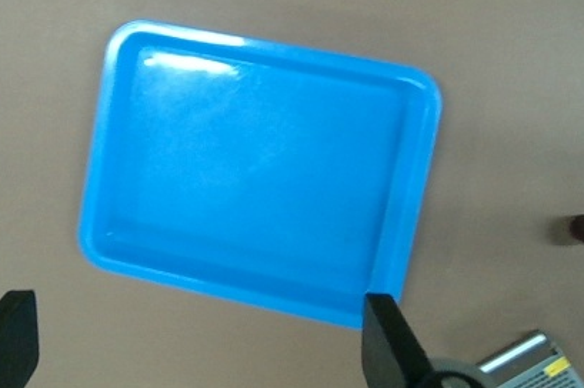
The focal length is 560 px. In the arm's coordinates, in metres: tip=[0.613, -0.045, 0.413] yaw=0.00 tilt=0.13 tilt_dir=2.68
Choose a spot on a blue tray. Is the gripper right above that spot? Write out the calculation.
Blue tray: at (256, 173)
Where the gripper would land: (272, 161)
Error right in the picture ≈ -0.017 m
Error up in the picture ≈ -0.013 m
Picture right, in the arm's axes = (cos(yaw), sin(yaw)) = (cos(0.00), sin(0.00)) = (1.000, 0.000)
Picture up, in the arm's axes = (-sin(yaw), cos(yaw)) = (0.000, 1.000)
Move = error right × picture right + error up × picture up = -0.017 × (1.000, 0.000) + (-0.013) × (0.000, 1.000) = (-0.017, -0.013) m
New position = tip + move = (0.613, -0.045) + (-0.017, -0.013) = (0.596, -0.058) m
Distance to move = √((-0.017)² + (-0.013)²) = 0.021 m
Lined up (within 0.02 m)? 0.021 ≥ 0.02, so no
